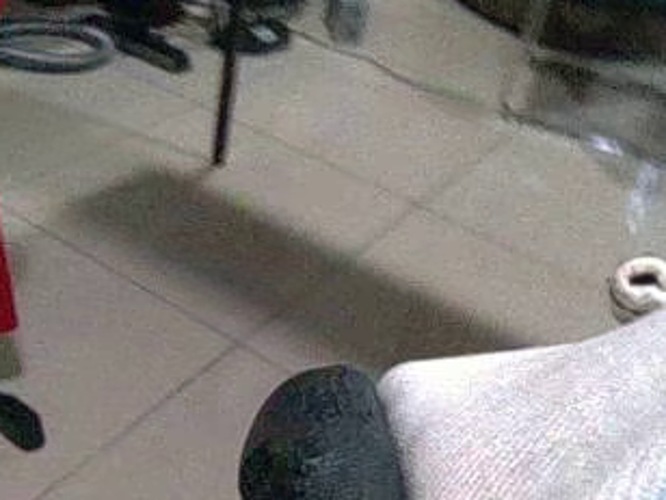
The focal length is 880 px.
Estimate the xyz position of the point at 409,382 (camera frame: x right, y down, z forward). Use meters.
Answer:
(0.008, 0.014, 0.093)

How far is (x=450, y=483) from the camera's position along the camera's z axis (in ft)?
0.231

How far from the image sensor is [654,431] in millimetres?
64

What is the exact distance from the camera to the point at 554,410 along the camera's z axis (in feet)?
0.236

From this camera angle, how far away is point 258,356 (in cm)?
124.4

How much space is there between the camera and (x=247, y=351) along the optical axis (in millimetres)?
1247

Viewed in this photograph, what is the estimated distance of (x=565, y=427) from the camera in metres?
0.069

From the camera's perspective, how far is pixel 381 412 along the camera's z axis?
0.084 meters

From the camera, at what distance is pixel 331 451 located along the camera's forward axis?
0.072 meters

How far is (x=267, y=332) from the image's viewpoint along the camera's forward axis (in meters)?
1.293
